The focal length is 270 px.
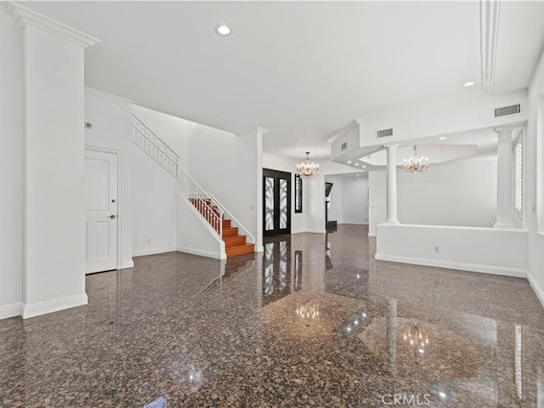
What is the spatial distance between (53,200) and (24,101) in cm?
110

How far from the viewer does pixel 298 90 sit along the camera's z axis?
459cm

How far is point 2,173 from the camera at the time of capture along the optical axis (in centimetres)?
279

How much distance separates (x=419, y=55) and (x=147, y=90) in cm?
408

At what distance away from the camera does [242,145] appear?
7.25m

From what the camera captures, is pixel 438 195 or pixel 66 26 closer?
pixel 66 26

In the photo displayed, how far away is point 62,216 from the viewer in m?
3.00

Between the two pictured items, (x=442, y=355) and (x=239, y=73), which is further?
(x=239, y=73)

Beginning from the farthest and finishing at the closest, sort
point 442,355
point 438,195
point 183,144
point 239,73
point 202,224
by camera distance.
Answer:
point 438,195 > point 183,144 > point 202,224 > point 239,73 > point 442,355

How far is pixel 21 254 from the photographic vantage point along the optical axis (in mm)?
2883

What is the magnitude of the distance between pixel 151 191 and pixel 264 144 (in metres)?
3.74

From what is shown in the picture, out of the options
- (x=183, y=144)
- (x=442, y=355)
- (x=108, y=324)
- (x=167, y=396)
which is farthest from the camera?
(x=183, y=144)

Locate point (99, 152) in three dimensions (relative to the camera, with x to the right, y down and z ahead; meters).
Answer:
(-3.10, -0.92, 4.72)

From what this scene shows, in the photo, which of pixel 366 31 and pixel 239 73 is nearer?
pixel 366 31

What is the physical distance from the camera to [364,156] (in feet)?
24.9

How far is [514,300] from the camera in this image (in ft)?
11.5

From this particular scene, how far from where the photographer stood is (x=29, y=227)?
277cm

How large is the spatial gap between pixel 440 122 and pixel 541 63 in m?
1.77

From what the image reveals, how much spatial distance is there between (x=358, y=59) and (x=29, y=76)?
3.87 m

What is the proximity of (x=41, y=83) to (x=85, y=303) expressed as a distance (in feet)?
8.38

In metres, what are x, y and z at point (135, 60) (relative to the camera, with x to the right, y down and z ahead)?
(-1.84, -1.92, 3.56)

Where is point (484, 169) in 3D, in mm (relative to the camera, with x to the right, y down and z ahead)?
(7011, -1160, 9220)

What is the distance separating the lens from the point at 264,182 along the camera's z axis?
33.0ft
